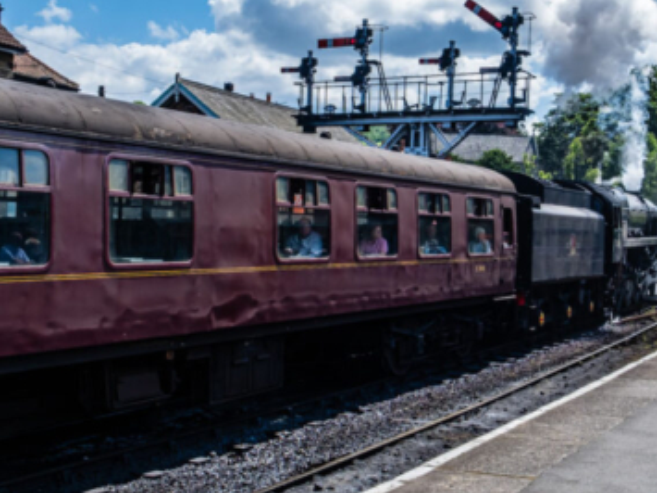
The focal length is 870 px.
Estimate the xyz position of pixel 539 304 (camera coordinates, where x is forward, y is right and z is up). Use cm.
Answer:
(1668, 410, -113)

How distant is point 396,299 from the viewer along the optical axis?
11.6 m

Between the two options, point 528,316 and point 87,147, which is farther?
point 528,316

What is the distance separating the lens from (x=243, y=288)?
8.97 metres

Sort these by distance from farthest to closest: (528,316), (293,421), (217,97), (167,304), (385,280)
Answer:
(217,97) → (528,316) → (385,280) → (293,421) → (167,304)

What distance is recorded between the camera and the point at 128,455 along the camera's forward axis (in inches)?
309

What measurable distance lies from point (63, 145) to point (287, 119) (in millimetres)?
35791

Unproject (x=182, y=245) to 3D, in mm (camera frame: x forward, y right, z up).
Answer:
(8228, -1363, 8)

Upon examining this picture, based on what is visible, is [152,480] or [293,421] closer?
[152,480]

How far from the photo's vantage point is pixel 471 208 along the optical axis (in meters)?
13.5

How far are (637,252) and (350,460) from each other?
1794 cm

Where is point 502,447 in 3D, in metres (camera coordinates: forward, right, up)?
(7.67, 1.56, -1.80)

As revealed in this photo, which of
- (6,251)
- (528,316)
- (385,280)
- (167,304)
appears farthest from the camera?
(528,316)

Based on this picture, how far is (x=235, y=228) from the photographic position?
8807 mm

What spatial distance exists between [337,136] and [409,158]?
1220 inches

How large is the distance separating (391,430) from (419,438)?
0.54 m

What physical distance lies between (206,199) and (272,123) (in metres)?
31.5

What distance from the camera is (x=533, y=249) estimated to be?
50.9 feet

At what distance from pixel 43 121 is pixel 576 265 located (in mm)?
12995

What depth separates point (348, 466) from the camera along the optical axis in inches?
305

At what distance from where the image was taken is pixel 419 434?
8.83m

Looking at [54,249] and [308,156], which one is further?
[308,156]

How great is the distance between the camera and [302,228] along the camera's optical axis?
9866 millimetres
